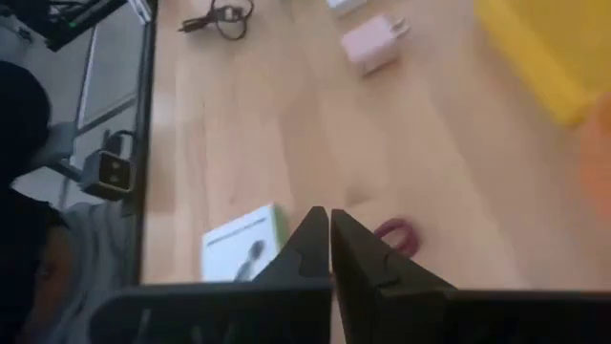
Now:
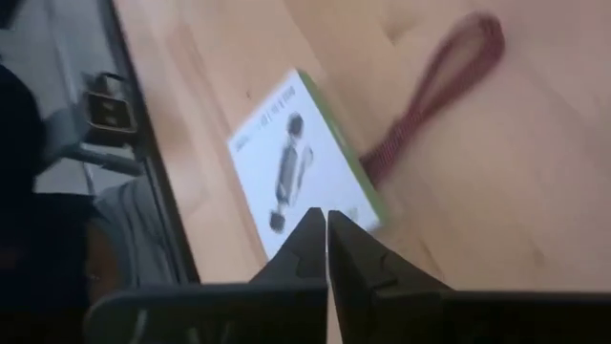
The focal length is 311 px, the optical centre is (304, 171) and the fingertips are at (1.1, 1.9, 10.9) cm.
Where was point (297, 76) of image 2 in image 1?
[271, 211]
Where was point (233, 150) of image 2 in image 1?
[204, 243]
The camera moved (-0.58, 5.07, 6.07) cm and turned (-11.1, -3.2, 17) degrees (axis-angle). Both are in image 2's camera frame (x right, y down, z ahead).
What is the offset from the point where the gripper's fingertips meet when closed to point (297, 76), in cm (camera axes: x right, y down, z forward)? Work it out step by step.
Match in image 1: (271, 211)
Lens distortion: small
Corrected for the turn = (271, 211) rotated by (11.1, 3.2, -17) degrees = (293, 157)
Parallax in y = 157 − 76 = 81 px
Pixels from centre = 157 − 171 = -14 px
Depth = (focal length × move down − pixels from centre × move ahead) / parallax = (311 × 5.07 − (-14) × 6.07) / 81 = (1576.77 − (-84.98)) / 81 = 1661.75 / 81 = 20.5 cm
Right of the camera = (x − centre x) × depth / focal length = (297 − 304) × 20.5 / 311 = -0.5 cm
Down from the camera = (y − centre y) × depth / focal length = (76 − 171) × 20.5 / 311 = -6.3 cm
Offset = (right, down, depth) − fingertips = (-0.5, -6.3, 20.5) − (1.1, 1.9, 10.9) = (-1.6, -8.2, 9.6) cm
Would closing now pinch that exact spot? no
